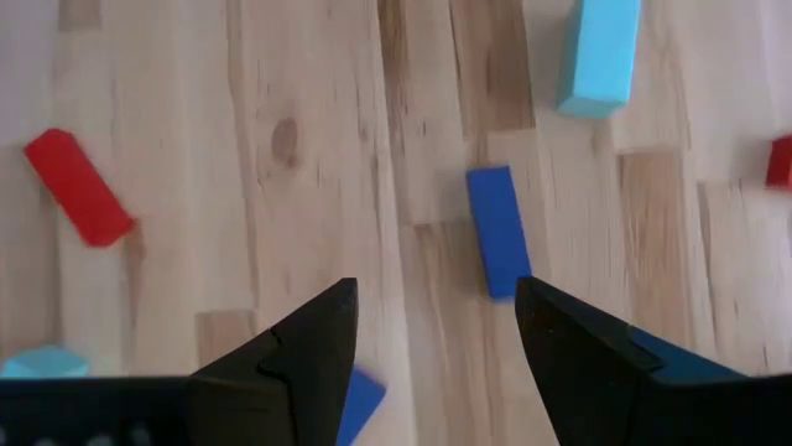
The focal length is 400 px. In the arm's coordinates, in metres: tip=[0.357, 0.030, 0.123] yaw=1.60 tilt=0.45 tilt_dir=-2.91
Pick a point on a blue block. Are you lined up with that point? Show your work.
Blue block: pixel (490, 187)
Going straight down, the gripper lands at: (443, 272)
Gap right in the picture ≈ 0.026 m
Gap up in the picture ≈ 0.048 m
Picture right, in the arm's axes = (cos(yaw), sin(yaw)) = (cos(1.60), sin(1.60)) = (-0.029, 1.000)
Picture up, in the arm's axes = (-sin(yaw), cos(yaw)) = (-1.000, -0.029)
Move = gap right × picture right + gap up × picture up = 0.026 × (-0.029, 1.000) + 0.048 × (-1.000, -0.029) = (-0.049, 0.025) m
Goal = tip + move = (0.357, 0.030) + (-0.049, 0.025) = (0.308, 0.055) m
Length of the move = √((-0.049)² + 0.025²) = 0.055 m
Lined up (within 0.02 m)? 0.055 ≥ 0.02, so no
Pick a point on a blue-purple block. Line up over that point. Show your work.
Blue-purple block: pixel (366, 390)
Going straight down, the gripper lands at: (443, 272)
Gap right in the picture ≈ -0.045 m
Gap up in the picture ≈ -0.069 m
Picture right, in the arm's axes = (cos(yaw), sin(yaw)) = (cos(1.60), sin(1.60)) = (-0.029, 1.000)
Picture up, in the arm's axes = (-sin(yaw), cos(yaw)) = (-1.000, -0.029)
Move = gap right × picture right + gap up × picture up = -0.045 × (-0.029, 1.000) + (-0.069) × (-1.000, -0.029) = (0.070, -0.043) m
Goal = tip + move = (0.357, 0.030) + (0.070, -0.043) = (0.427, -0.013) m
Length of the move = √(0.070² + (-0.043)²) = 0.082 m
Lined up before the move (within 0.02 m)? 0.082 ≥ 0.02, so no
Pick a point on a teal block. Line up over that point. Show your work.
Teal block: pixel (47, 361)
Going straight down, the gripper lands at: (443, 272)
Gap right in the picture ≈ -0.236 m
Gap up in the picture ≈ -0.053 m
Picture right, in the arm's axes = (cos(yaw), sin(yaw)) = (cos(1.60), sin(1.60)) = (-0.029, 1.000)
Picture up, in the arm's axes = (-sin(yaw), cos(yaw)) = (-1.000, -0.029)
Move = gap right × picture right + gap up × picture up = -0.236 × (-0.029, 1.000) + (-0.053) × (-1.000, -0.029) = (0.060, -0.234) m
Goal = tip + move = (0.357, 0.030) + (0.060, -0.234) = (0.417, -0.204) m
Length of the move = √(0.060² + (-0.234)²) = 0.242 m
Lined up before the move (within 0.02 m)? 0.242 ≥ 0.02, so no
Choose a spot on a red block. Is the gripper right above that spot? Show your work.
Red block: pixel (103, 222)
Going straight down, the gripper lands at: (443, 272)
Gap right in the picture ≈ -0.210 m
Gap up in the picture ≈ 0.030 m
Picture right, in the arm's axes = (cos(yaw), sin(yaw)) = (cos(1.60), sin(1.60)) = (-0.029, 1.000)
Picture up, in the arm's axes = (-sin(yaw), cos(yaw)) = (-1.000, -0.029)
Move = gap right × picture right + gap up × picture up = -0.210 × (-0.029, 1.000) + 0.030 × (-1.000, -0.029) = (-0.024, -0.211) m
Goal = tip + move = (0.357, 0.030) + (-0.024, -0.211) = (0.333, -0.181) m
Length of the move = √((-0.024)² + (-0.211)²) = 0.212 m
Lined up (within 0.02 m)? 0.212 ≥ 0.02, so no
